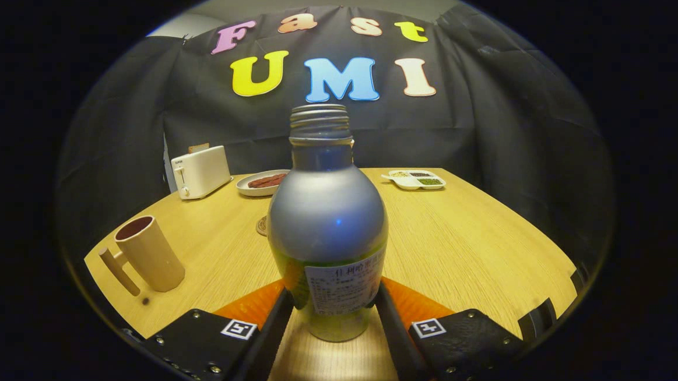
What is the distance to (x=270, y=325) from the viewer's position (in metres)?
0.069

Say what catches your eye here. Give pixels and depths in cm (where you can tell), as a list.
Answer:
- round brown coaster (262,225)
- tan cup (148,253)
- white toaster (200,171): 50.9 cm
- wooden table (471,244): 20.2 cm
- silver bottle (327,221): 7.5 cm

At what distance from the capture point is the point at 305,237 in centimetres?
7.5

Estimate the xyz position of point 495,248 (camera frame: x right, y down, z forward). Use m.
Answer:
(0.213, 0.083, 0.180)

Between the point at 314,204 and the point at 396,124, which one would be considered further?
the point at 396,124

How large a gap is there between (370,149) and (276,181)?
0.430m

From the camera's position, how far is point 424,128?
0.707 m

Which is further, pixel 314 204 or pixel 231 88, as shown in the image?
pixel 231 88

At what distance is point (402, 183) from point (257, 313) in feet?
1.495

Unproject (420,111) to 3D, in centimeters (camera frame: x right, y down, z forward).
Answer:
(33.8, -38.8, 69.0)

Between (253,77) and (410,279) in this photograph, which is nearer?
(410,279)

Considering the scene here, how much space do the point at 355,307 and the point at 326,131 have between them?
110 millimetres

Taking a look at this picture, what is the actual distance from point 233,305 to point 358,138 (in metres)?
0.795

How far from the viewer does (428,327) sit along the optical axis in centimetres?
5.6

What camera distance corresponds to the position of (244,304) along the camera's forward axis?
0.084 meters

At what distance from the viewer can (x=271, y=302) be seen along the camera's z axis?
0.301 ft

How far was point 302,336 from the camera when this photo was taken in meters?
0.114

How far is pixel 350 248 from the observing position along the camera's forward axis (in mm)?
76
